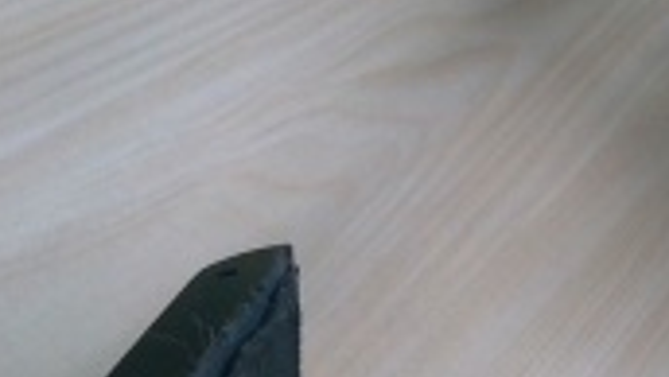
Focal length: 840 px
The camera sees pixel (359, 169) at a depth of 0.261 m.
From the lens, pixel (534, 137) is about 0.293 m away.
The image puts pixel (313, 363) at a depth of 0.226 m.
